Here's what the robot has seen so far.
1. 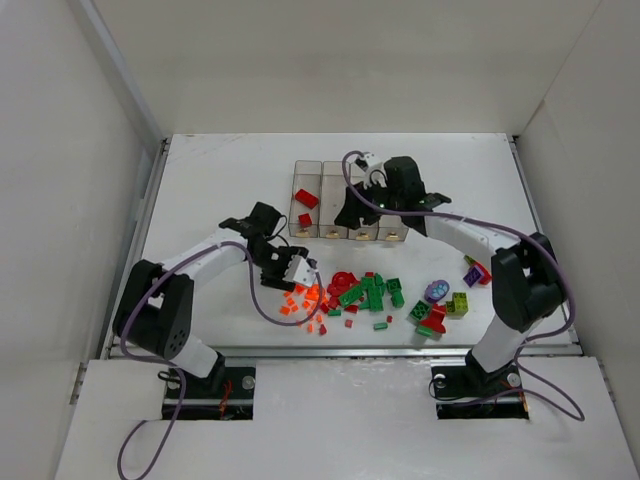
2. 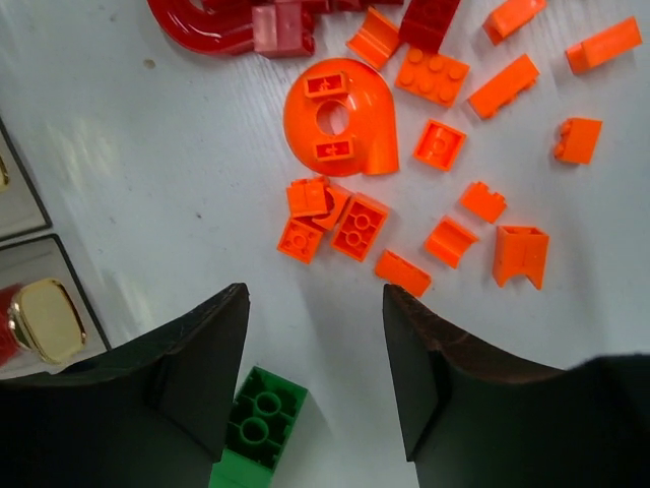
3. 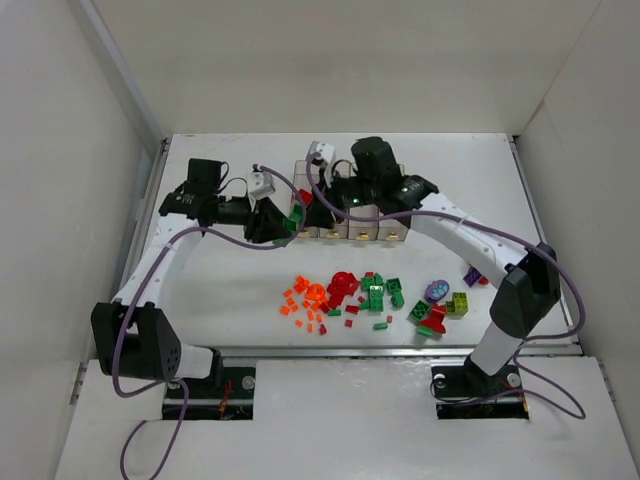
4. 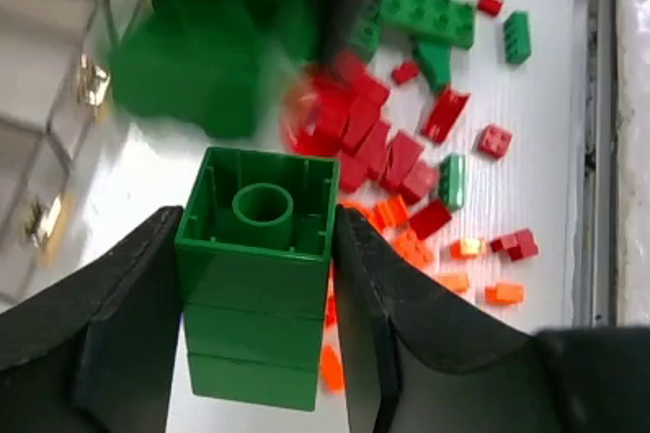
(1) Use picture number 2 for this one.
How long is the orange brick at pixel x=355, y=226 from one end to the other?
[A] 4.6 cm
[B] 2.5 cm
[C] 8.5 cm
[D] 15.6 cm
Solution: [B] 2.5 cm
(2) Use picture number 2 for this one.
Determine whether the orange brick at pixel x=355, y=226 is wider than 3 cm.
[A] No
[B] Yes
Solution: [A] No
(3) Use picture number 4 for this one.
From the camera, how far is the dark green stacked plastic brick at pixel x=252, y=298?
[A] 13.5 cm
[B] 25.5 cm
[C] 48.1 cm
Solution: [A] 13.5 cm
